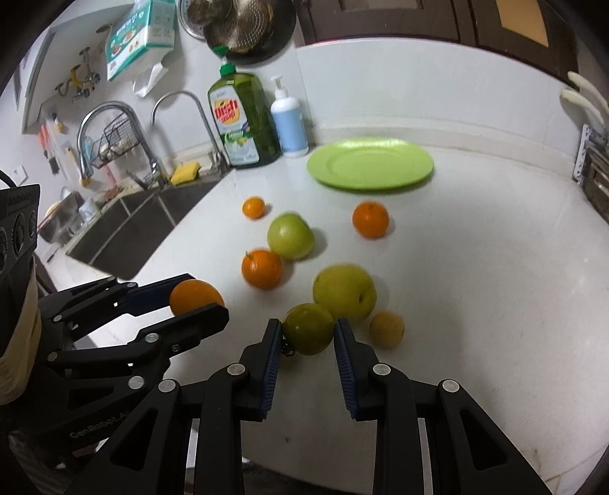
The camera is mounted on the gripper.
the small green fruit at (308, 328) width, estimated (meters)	0.027
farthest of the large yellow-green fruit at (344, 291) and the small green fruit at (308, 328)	large yellow-green fruit
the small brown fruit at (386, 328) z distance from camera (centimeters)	16.1
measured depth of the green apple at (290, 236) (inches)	9.1
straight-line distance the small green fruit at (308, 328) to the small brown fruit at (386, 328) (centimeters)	7.5
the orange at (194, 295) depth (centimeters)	12.6
